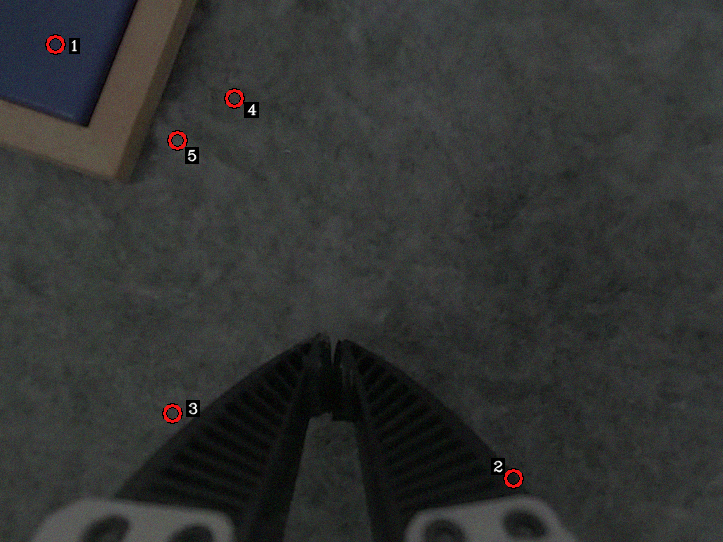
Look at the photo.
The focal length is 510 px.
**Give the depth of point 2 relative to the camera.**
0.084m

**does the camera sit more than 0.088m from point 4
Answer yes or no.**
yes

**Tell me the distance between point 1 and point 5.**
0.035m

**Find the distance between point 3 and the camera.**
0.128m

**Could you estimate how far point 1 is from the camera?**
0.125m

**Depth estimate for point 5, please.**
0.135m

